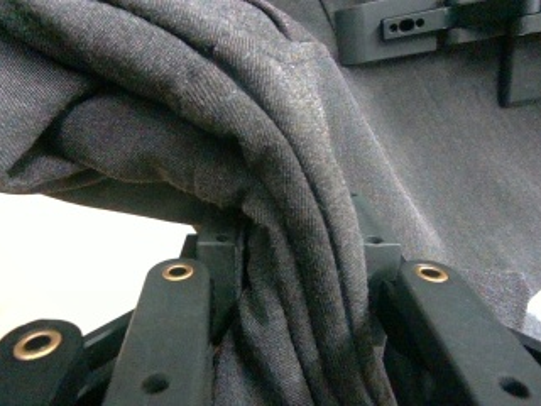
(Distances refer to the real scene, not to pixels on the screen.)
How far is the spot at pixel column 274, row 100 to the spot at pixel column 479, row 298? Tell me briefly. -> About 0.052 metres apart.
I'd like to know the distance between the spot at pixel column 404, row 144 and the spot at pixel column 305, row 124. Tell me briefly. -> Just about 0.089 metres.
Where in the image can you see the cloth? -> column 296, row 279
